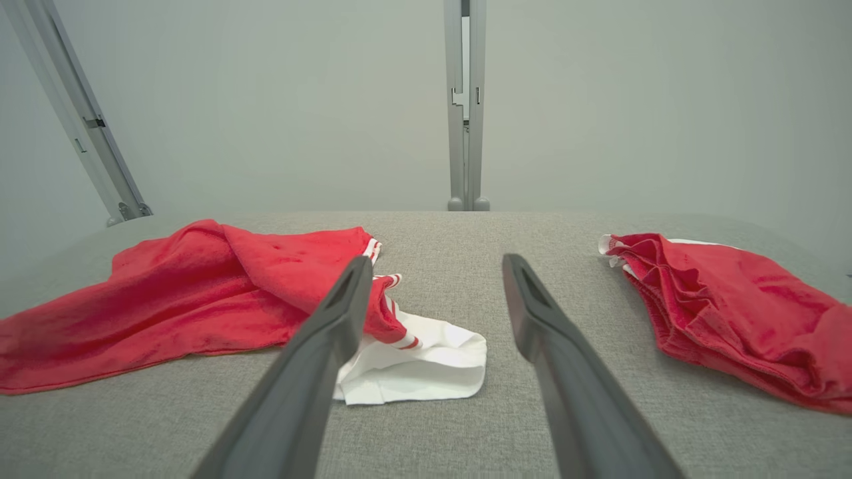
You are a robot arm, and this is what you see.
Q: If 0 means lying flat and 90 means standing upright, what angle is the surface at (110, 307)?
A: 88 deg
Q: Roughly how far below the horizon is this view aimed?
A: 30 deg
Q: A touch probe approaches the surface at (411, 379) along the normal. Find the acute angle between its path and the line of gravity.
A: 6 deg
